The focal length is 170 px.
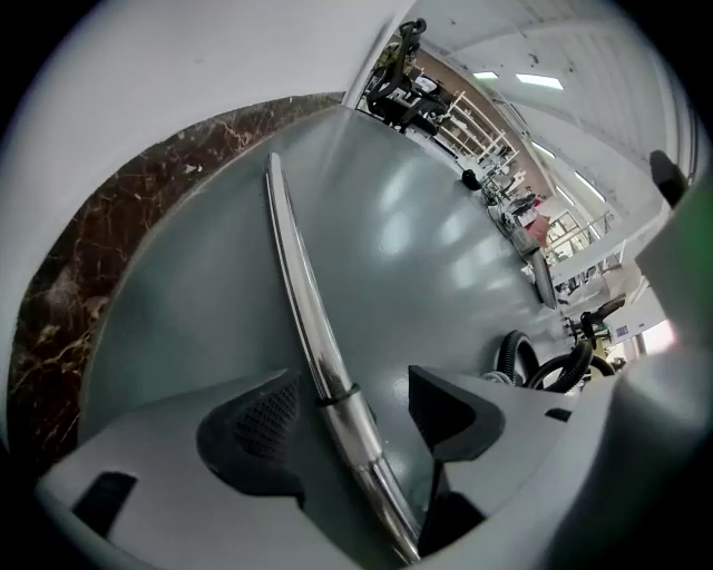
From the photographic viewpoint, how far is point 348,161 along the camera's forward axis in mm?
374

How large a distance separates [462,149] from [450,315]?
721.2 centimetres

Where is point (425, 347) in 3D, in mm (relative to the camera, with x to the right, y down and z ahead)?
(102, 91, 235)

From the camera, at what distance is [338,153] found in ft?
1.240

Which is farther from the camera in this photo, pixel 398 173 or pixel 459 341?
pixel 398 173

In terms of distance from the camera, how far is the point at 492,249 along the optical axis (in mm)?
582

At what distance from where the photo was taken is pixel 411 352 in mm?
223

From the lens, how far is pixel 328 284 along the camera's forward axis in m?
0.211

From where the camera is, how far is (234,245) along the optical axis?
0.179m

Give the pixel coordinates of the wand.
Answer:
[306,324]

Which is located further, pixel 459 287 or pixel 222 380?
pixel 459 287

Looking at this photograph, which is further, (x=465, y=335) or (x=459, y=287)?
(x=459, y=287)

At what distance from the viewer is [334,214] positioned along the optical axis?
270 mm

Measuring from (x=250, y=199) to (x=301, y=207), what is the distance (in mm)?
80

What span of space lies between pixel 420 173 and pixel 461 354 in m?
0.669

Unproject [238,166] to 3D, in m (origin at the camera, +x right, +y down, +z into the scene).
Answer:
(-0.213, -0.219, 0.227)

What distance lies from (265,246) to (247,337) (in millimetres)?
114

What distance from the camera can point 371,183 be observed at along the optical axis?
36.9 centimetres
